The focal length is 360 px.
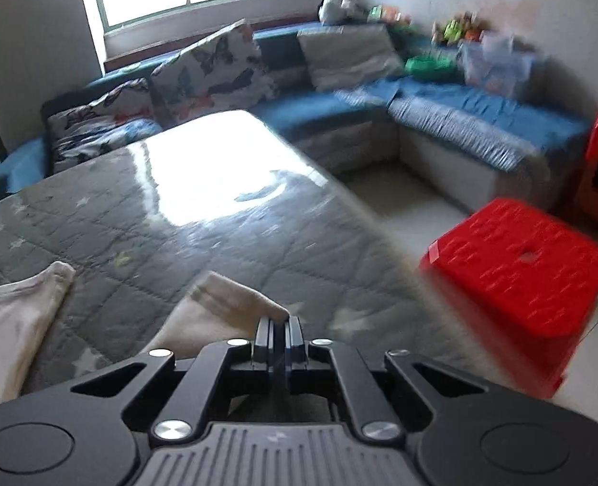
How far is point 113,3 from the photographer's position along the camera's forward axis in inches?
78.29

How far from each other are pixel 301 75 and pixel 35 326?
82.32 inches

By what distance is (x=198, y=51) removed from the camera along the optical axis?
1.668 metres

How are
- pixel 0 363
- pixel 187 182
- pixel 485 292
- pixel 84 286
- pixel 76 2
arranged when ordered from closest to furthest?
1. pixel 0 363
2. pixel 84 286
3. pixel 187 182
4. pixel 485 292
5. pixel 76 2

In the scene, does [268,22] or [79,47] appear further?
[268,22]

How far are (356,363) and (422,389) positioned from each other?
2.1 centimetres

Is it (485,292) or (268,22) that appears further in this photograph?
(268,22)

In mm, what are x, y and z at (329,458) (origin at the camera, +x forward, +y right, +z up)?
(51, 5, -35)

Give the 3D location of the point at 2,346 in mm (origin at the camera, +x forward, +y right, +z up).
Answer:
(184, -214, -77)

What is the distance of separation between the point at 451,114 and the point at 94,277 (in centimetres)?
136.3

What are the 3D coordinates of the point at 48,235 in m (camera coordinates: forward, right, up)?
(0.309, -0.264, 0.008)

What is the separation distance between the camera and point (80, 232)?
301 mm

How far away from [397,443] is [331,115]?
157.3 centimetres

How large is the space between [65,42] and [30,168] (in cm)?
85.3

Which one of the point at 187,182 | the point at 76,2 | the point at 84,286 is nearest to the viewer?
the point at 84,286

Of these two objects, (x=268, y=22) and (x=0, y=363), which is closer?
(x=0, y=363)

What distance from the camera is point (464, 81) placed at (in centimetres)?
164.4

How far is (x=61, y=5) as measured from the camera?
4.402ft

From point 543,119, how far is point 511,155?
31.0 centimetres

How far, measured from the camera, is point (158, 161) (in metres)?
0.403

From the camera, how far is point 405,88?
156.2cm

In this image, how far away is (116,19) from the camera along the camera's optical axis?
2.079 metres

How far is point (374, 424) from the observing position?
6.0cm
